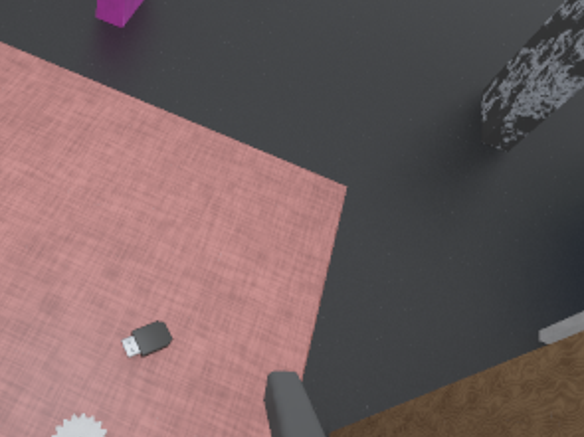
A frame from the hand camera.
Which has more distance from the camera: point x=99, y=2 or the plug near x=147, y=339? point x=99, y=2
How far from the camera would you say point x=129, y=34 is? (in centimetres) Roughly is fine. 180
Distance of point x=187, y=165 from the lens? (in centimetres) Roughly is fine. 53
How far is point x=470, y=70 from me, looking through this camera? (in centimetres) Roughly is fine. 243
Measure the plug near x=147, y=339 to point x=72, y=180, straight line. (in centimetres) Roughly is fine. 18
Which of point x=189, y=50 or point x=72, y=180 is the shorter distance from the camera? point x=72, y=180
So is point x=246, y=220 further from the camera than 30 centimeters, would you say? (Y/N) Y
